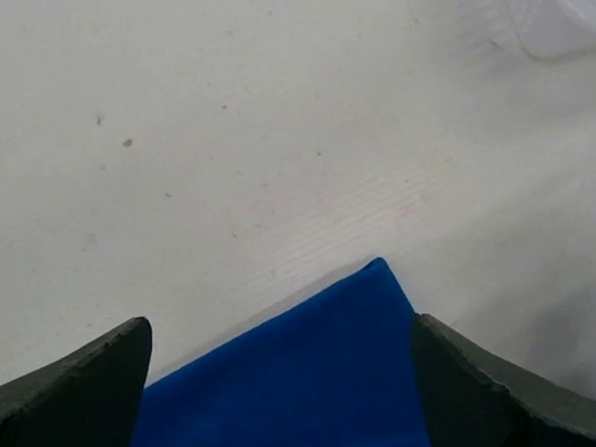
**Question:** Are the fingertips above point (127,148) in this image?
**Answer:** No.

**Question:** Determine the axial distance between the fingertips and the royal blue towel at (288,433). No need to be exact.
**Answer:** Moving straight along its axis, the tool tip reaches the level of the royal blue towel after 3 cm.

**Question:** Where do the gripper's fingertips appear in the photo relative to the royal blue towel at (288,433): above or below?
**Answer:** In the photo, the gripper's fingertips are above the royal blue towel at (288,433).

